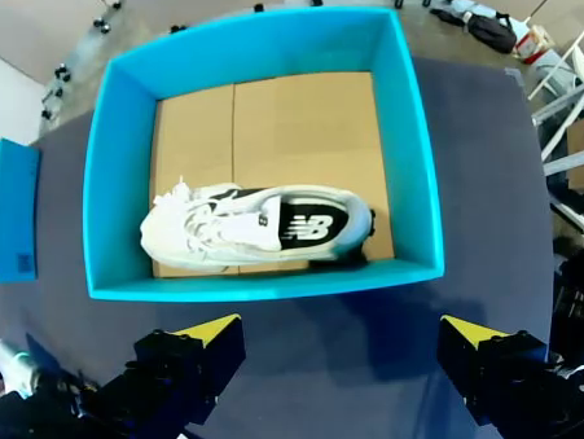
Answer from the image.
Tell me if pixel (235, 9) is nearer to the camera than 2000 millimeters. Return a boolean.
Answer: true
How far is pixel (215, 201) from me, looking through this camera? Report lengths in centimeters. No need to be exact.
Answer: 29 centimeters
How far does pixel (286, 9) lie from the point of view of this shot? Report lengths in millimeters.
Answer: 246 millimeters
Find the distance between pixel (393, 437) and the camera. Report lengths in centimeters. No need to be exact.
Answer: 32 centimeters
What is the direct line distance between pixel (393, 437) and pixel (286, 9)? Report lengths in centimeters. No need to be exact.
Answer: 63 centimeters
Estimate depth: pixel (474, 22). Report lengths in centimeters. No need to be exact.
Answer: 106 centimeters
